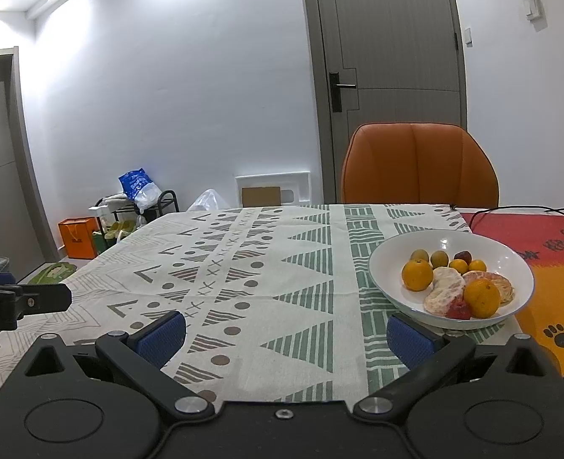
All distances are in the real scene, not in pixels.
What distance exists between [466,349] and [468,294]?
253mm

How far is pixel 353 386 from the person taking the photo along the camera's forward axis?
23.7 centimetres

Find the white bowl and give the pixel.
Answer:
(385, 264)

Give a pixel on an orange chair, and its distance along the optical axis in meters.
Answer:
(419, 165), 0.849 meters

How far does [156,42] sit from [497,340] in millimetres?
2237

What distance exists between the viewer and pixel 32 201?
213.7 cm

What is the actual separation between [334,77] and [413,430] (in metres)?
1.822

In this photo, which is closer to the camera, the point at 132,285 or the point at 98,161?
the point at 132,285

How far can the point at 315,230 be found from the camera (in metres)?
0.544

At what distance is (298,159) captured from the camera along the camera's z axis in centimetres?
183.4

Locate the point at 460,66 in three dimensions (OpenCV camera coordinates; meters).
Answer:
(1.015, -0.941, 1.415)

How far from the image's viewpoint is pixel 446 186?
82.6 cm

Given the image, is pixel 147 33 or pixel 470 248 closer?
pixel 470 248

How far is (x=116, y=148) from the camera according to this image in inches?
80.32

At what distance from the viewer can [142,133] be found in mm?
1961

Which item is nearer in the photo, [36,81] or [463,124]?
[463,124]

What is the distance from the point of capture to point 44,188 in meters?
2.232

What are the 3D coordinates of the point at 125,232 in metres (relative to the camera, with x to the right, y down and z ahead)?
(-1.045, 0.011, 1.917)

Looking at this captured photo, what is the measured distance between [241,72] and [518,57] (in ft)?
4.823
